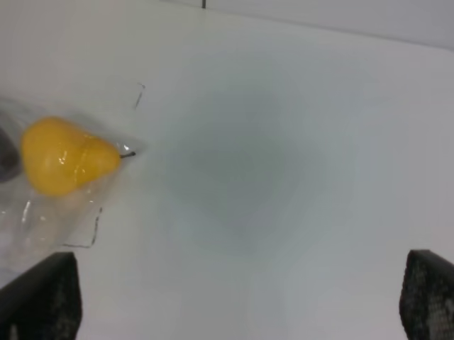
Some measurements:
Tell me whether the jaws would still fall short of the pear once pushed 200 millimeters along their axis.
yes
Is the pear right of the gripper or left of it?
left
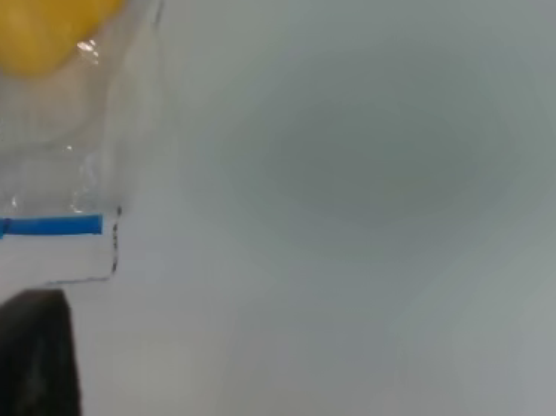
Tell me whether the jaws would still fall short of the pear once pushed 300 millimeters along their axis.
yes
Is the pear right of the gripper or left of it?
left
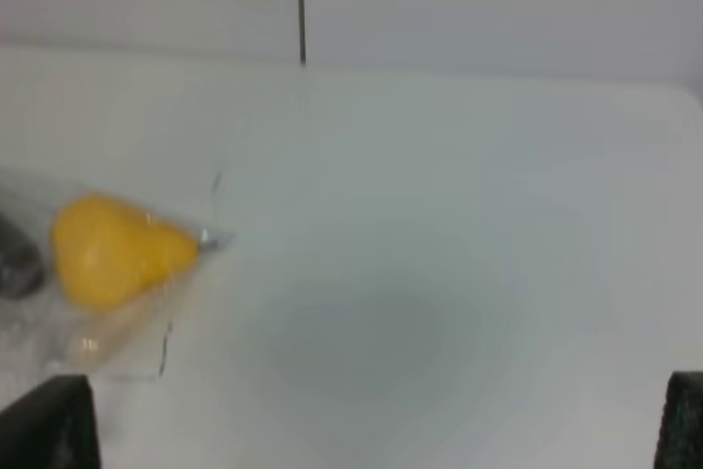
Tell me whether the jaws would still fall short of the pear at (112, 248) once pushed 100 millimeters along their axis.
yes
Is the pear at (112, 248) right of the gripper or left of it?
left
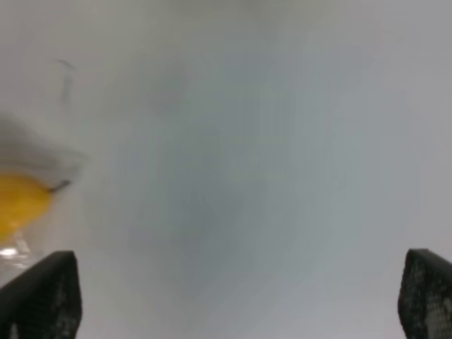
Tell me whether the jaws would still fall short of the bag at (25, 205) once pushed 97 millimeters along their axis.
yes
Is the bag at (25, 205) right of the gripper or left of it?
left
